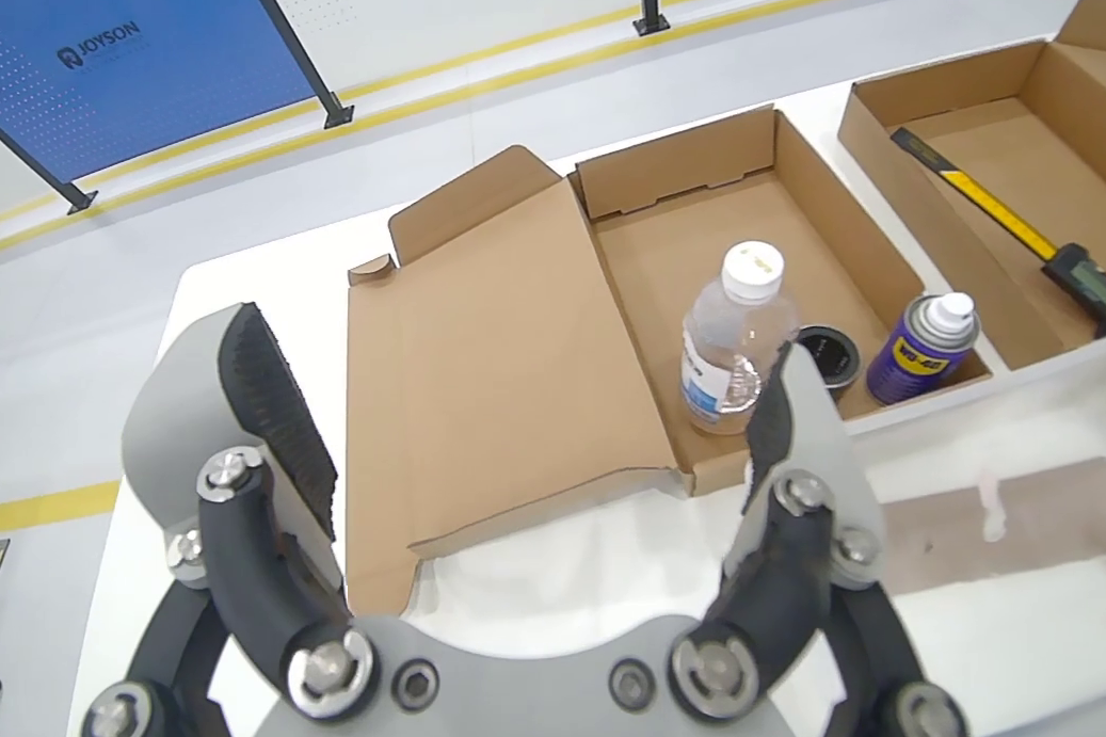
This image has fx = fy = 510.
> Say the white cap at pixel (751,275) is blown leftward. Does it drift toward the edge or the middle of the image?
The middle.
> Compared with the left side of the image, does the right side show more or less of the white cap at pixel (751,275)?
More.
